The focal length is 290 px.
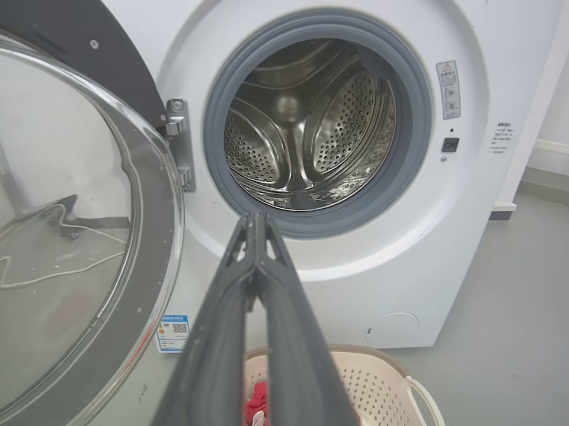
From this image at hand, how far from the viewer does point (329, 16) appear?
0.366 m

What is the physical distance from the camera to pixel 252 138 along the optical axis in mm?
811

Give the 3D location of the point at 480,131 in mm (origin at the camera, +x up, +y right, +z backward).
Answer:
(123, 295, -449)

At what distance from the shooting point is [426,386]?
0.633 meters

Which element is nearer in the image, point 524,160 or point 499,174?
point 499,174

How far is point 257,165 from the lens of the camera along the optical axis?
85.0 centimetres

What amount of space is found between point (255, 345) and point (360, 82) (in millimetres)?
670

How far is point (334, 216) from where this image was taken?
0.527 meters

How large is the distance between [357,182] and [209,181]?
0.269 metres

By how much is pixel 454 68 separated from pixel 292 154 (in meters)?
0.487

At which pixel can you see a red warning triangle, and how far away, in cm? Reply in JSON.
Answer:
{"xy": [446, 68], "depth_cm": 41.1}

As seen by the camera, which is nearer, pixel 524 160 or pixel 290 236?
pixel 290 236

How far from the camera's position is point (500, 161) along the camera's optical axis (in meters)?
0.465

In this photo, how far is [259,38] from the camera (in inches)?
14.76

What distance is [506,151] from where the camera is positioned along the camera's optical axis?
45.8 cm

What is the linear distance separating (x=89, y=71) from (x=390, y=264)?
52.7 centimetres

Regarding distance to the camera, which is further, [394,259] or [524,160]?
[524,160]

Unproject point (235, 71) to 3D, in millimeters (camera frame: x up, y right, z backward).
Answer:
(196, -68, -390)
